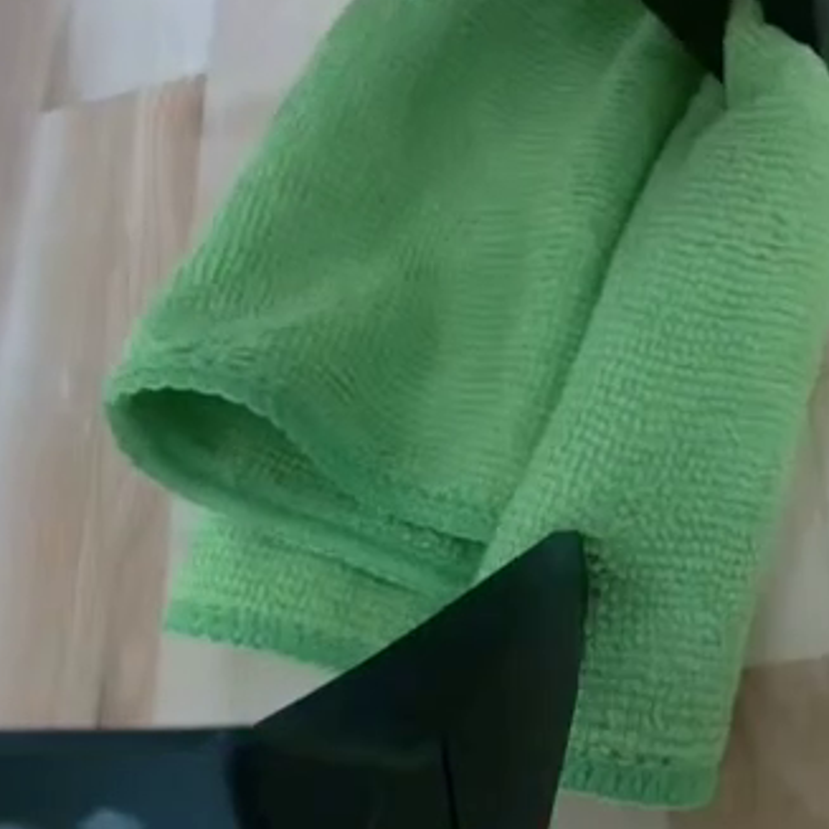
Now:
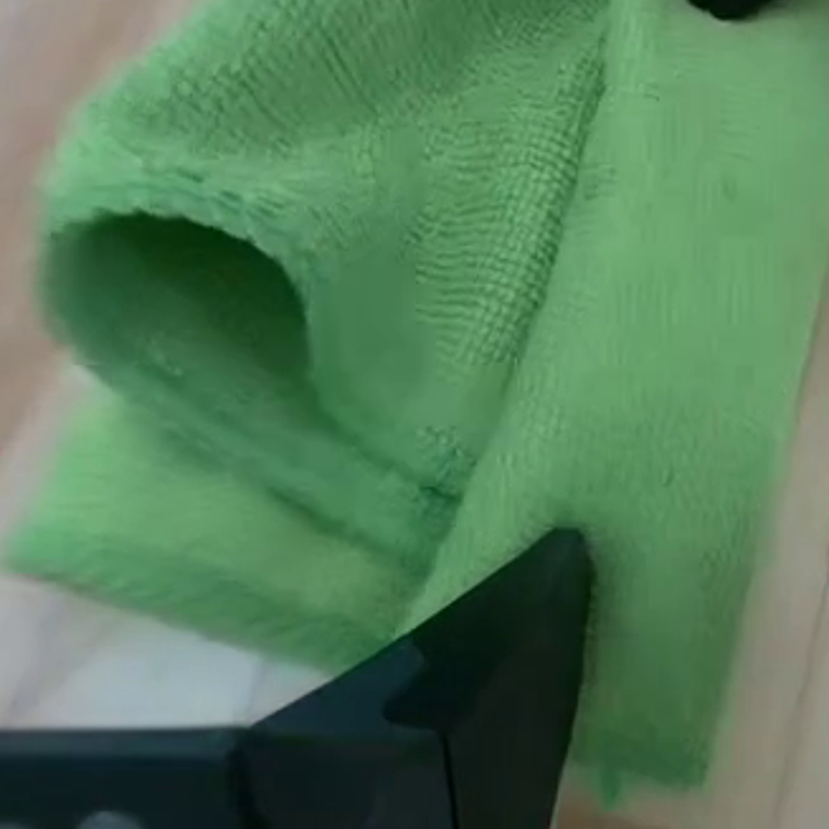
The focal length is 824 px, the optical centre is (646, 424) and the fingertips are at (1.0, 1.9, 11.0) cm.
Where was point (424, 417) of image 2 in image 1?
[451, 485]
